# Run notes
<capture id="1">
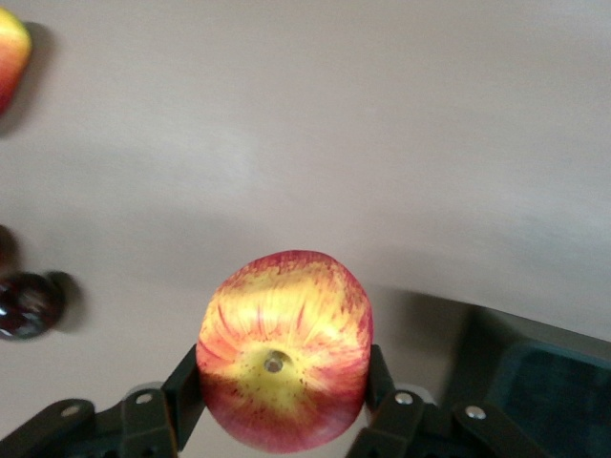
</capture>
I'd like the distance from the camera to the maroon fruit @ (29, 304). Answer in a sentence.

In camera coordinates, the maroon fruit @ (29, 304) has a depth of 31.3 cm.

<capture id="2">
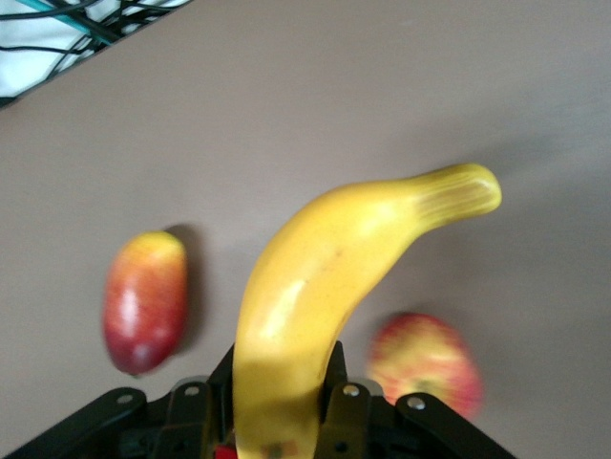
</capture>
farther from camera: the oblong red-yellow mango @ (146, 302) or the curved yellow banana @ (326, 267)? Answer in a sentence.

Between the curved yellow banana @ (326, 267) and the oblong red-yellow mango @ (146, 302), the one that lies farther from the camera is the oblong red-yellow mango.

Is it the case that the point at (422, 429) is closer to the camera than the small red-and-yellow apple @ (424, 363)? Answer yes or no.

Yes.

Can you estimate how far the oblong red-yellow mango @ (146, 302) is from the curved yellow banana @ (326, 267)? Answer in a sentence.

Measured point to point, the curved yellow banana @ (326, 267) and the oblong red-yellow mango @ (146, 302) are 20.9 cm apart.

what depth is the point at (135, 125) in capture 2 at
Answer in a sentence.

The camera is separated from the point at (135, 125) in capture 2 by 32.0 cm.

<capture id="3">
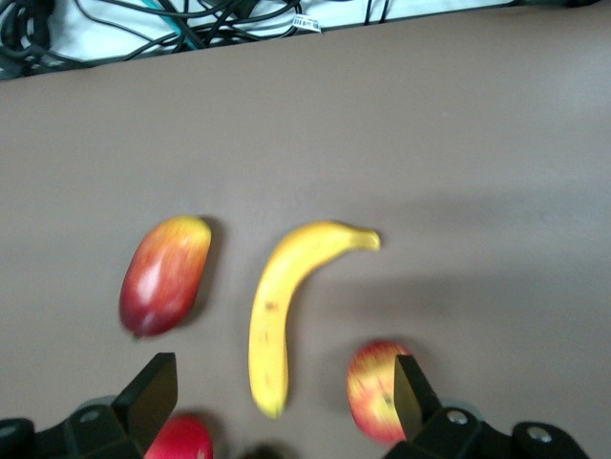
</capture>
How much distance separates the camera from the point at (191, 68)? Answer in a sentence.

Seen from the camera, the point at (191, 68) lies at a depth of 36.7 cm.

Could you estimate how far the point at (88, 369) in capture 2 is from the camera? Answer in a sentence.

The depth of the point at (88, 369) in capture 2 is 35.8 cm.

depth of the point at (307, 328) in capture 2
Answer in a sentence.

The distance between the lens and the point at (307, 328) in capture 2 is 11.7 cm.

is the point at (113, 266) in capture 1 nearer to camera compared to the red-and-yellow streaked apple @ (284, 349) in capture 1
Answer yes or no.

No.

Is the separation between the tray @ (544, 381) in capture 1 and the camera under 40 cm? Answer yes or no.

Yes.

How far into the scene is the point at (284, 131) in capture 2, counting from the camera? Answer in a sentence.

The range from the camera to the point at (284, 131) in capture 2 is 29.1 cm.

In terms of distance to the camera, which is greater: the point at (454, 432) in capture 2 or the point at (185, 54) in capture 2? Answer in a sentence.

Of the point at (454, 432) in capture 2 and the point at (185, 54) in capture 2, the more distant from the viewpoint is the point at (185, 54) in capture 2.

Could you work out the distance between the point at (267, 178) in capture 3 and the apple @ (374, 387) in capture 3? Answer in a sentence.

The point at (267, 178) in capture 3 and the apple @ (374, 387) in capture 3 sit about 20.8 cm from each other.

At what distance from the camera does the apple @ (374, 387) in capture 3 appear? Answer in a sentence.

Looking through the camera, the apple @ (374, 387) in capture 3 is about 28.5 cm away.

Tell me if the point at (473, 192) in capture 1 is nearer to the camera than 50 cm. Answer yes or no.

Yes.

